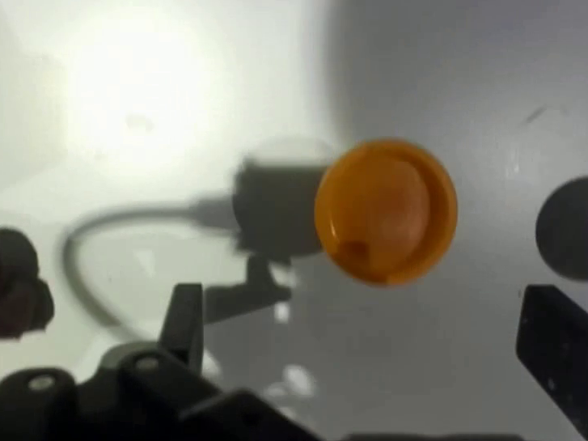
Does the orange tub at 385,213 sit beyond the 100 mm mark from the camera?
yes
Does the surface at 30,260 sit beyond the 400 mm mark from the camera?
no
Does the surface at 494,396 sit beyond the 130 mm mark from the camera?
yes
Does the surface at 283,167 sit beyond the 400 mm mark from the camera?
no
